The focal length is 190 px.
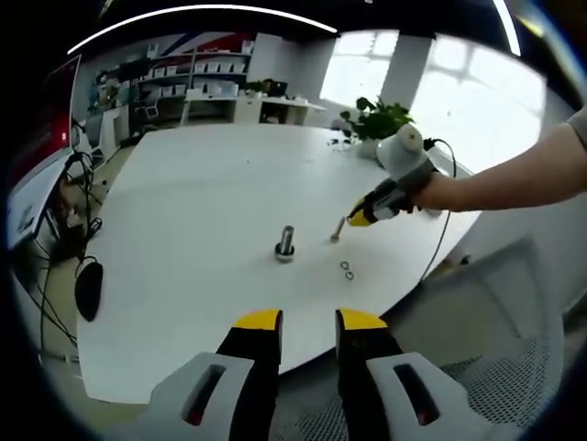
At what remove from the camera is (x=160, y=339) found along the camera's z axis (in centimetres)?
17.7

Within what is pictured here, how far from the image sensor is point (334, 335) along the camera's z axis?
255 mm

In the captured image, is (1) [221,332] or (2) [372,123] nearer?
(1) [221,332]

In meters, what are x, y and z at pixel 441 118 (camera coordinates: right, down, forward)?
(2.075, -1.636, 2.120)

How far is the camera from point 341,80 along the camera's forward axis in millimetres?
3554

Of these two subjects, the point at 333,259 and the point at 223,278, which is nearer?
the point at 223,278

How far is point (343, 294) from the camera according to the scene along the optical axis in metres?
0.317

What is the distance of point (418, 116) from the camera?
8.030ft

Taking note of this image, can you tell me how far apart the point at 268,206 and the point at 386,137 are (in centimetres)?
78.2

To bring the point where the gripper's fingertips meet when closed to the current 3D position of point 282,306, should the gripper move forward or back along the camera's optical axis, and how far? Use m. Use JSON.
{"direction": "forward", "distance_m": 0.152}

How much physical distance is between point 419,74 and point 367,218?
139.72 inches

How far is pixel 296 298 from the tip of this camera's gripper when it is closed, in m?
0.182

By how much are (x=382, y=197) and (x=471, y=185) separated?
0.152 meters

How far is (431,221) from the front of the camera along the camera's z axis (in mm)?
620

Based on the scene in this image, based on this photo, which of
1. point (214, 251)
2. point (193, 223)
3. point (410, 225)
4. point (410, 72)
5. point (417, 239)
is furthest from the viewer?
point (410, 72)

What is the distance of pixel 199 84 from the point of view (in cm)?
362.6

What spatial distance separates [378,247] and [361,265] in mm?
85

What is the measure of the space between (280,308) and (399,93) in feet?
12.382

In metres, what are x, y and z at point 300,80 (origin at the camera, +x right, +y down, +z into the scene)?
(-0.177, -4.082, 4.417)

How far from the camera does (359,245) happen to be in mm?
422

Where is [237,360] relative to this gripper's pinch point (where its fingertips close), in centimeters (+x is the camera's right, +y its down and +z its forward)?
(-2.5, 0.3, -6.5)

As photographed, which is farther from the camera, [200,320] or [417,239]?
[417,239]

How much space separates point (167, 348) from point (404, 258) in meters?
0.503

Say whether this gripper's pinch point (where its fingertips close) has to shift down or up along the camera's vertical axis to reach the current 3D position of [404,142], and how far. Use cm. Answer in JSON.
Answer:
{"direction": "up", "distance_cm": 15.4}

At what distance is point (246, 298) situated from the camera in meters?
0.272

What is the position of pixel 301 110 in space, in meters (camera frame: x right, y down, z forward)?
(-0.093, -1.987, 2.987)

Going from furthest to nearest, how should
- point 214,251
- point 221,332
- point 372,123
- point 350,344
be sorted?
point 372,123 > point 214,251 > point 221,332 > point 350,344
